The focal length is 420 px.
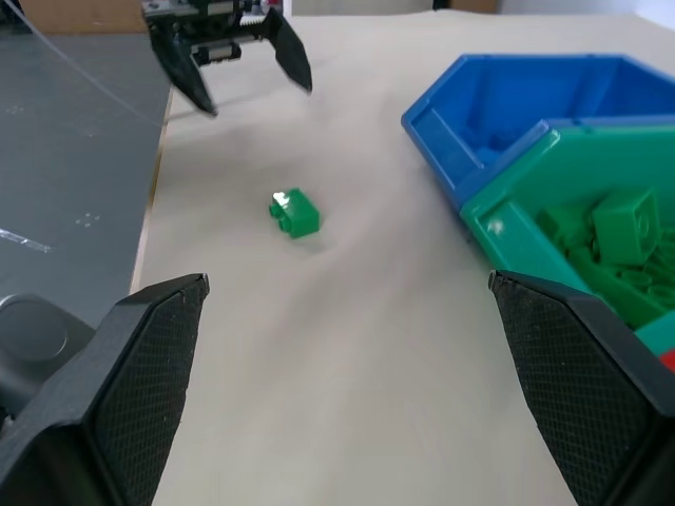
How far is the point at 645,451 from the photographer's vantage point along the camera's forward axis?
0.184 ft

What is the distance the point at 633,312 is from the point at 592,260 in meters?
0.037

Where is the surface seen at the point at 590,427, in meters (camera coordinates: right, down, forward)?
(0.041, 0.028, 0.065)

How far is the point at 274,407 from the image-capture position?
181 mm

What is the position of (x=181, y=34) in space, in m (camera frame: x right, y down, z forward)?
(-0.105, -0.152, 0.290)

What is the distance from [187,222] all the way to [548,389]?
244 millimetres

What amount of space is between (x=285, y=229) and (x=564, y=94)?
0.834 ft

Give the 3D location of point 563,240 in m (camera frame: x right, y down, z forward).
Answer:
(0.127, -0.006, 0.228)

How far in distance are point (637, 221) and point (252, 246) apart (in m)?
0.213

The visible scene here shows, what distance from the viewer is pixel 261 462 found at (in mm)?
164

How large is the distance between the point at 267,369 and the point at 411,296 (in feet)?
0.281

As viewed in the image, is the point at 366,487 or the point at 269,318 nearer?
the point at 366,487

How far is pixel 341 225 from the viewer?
0.276 metres

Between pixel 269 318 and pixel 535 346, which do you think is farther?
pixel 269 318

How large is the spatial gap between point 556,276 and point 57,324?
0.367 metres

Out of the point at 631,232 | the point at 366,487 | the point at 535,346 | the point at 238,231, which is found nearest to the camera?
the point at 535,346

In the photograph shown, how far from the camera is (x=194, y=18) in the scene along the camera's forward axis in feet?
0.961

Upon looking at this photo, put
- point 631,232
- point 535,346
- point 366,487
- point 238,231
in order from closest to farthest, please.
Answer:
point 535,346 → point 366,487 → point 631,232 → point 238,231

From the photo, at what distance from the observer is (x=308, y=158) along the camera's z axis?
1.105 ft

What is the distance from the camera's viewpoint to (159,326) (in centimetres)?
7.3

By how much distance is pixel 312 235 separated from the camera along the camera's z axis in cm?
26.7

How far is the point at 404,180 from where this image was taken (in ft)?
1.030

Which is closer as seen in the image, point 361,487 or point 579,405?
point 579,405
